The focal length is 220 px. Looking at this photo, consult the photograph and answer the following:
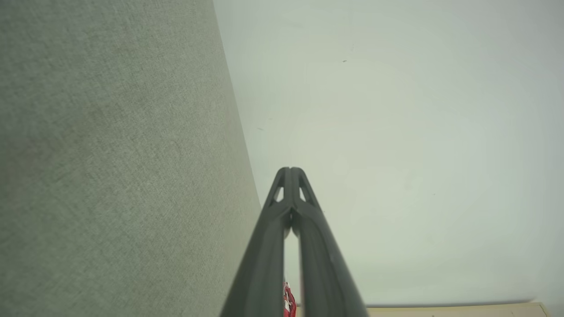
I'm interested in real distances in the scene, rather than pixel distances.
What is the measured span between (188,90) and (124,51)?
85mm

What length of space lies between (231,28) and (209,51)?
26.3cm

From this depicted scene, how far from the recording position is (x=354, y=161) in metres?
0.62

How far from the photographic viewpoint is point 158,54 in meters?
0.18

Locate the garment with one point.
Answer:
[288,301]

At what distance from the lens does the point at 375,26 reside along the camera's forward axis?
481 mm

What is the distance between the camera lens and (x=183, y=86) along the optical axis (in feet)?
0.73

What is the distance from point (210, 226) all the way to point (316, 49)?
1.579ft

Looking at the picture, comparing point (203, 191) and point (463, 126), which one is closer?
point (203, 191)

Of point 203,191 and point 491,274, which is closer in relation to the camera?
point 203,191

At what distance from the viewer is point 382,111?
56.8cm

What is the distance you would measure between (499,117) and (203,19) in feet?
2.33

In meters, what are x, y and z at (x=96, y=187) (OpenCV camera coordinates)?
(-0.117, 0.012, 0.128)

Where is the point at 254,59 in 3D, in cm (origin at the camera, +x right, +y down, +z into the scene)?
(-7.2, -28.1, 53.9)

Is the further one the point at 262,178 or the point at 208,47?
the point at 262,178

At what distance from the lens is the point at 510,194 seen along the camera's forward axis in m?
0.62

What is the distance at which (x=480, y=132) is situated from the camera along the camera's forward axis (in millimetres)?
542

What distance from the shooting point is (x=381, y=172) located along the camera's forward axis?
0.63 meters
